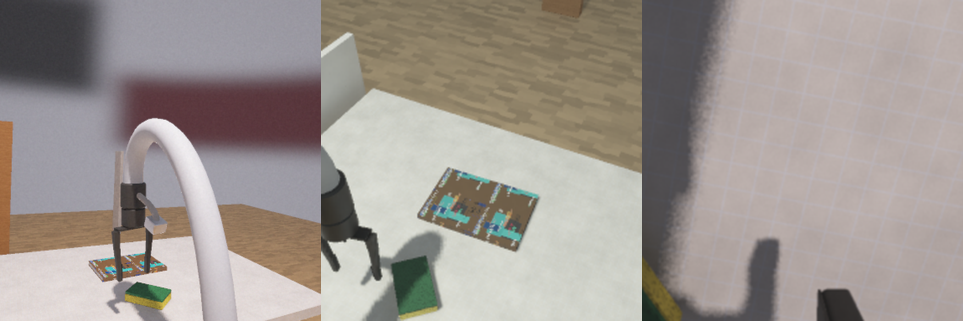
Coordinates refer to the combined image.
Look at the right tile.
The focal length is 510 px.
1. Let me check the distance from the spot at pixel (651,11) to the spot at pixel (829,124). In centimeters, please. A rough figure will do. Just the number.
9
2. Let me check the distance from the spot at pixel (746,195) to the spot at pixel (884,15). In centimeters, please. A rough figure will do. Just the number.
10
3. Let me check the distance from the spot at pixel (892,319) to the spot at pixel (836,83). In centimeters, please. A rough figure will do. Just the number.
13
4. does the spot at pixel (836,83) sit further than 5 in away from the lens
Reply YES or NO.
YES
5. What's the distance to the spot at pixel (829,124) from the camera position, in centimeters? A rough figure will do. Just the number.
24
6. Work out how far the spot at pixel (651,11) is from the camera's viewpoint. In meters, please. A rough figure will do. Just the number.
0.21
